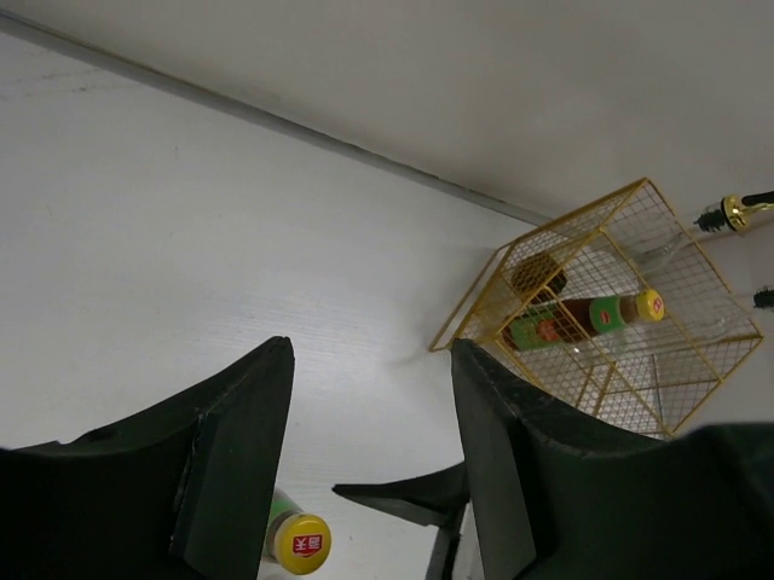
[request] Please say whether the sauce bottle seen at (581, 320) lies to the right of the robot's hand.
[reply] Yes
